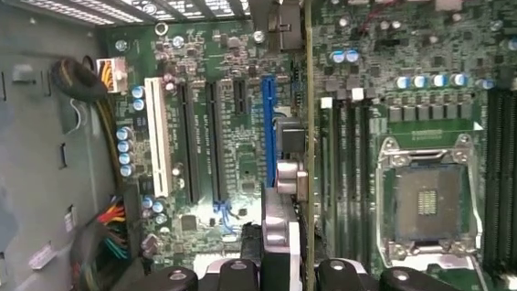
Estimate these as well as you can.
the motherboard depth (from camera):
26.8 centimetres
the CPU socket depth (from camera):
27.0 centimetres
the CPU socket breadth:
7.5 centimetres
